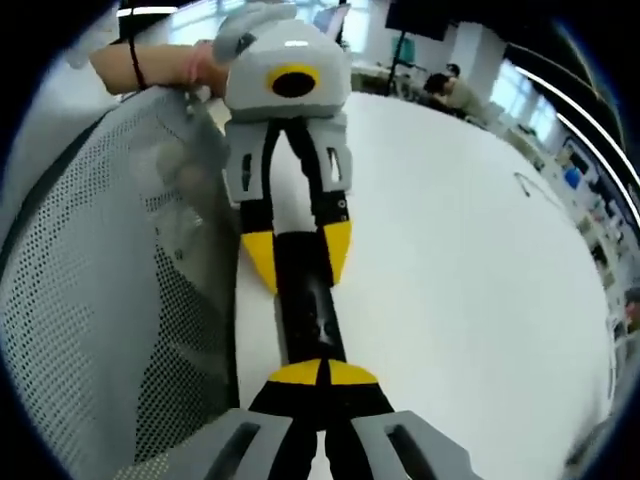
[request] From this vantage point, how far off is the spot at 416,161?
[reply] 292 mm.
[request] is the spot at 429,193 more distant from the lens than the spot at 376,361
[reply] Yes.
[request] Which one is deeper in the image, the spot at 364,88 or the spot at 397,124?
[reply] The spot at 364,88.
[request] What distance separates the spot at 361,379 from the camera?
[reply] 79 mm.
